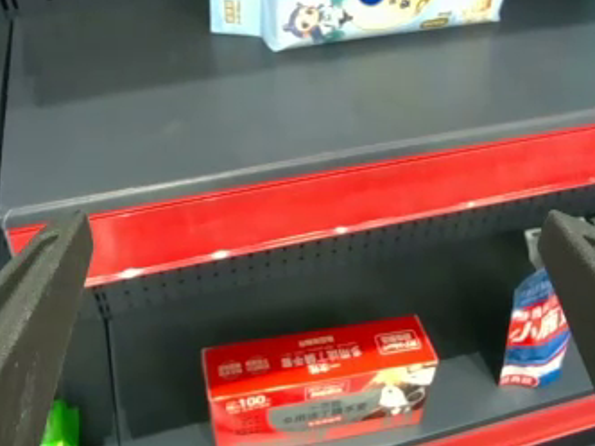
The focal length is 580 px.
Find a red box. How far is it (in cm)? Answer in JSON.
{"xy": [334, 382], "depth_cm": 59.6}
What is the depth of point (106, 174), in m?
0.345
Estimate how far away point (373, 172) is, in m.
0.357
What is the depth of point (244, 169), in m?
0.344
